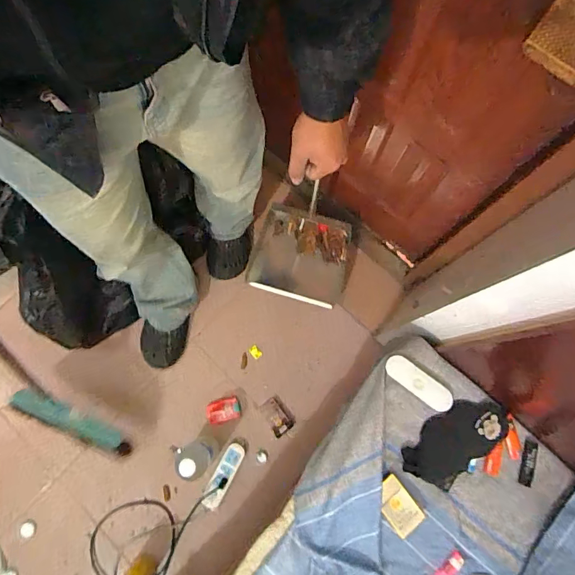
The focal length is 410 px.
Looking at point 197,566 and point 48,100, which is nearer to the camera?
point 48,100

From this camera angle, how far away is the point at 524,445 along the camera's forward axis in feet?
2.486

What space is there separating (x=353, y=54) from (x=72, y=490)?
3.947ft

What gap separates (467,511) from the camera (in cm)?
74.4

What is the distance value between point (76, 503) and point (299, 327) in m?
0.723

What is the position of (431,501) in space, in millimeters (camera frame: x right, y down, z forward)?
(251, 369, 743)

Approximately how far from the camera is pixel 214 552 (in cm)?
108.4

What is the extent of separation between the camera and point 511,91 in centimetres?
59.3

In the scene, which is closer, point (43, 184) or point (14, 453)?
point (43, 184)

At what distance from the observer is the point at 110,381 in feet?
3.860

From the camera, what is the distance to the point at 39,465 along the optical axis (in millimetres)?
1116

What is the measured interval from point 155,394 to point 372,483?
69.6 cm

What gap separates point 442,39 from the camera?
60.8 centimetres

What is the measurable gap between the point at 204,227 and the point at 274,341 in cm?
38.2

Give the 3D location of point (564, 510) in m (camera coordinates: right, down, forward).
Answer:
(0.468, 0.373, 0.718)

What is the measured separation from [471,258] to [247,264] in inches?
23.78

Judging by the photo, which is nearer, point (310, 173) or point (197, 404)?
point (310, 173)

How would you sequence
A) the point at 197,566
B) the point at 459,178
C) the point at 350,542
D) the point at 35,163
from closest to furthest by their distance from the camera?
the point at 35,163 < the point at 350,542 < the point at 459,178 < the point at 197,566

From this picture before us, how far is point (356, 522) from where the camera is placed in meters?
0.717

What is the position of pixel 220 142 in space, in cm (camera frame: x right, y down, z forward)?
(-11.5, -25.0, 68.9)

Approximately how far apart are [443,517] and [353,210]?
33.23 inches

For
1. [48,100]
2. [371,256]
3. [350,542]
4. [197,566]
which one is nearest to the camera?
[48,100]

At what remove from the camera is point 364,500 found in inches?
28.19
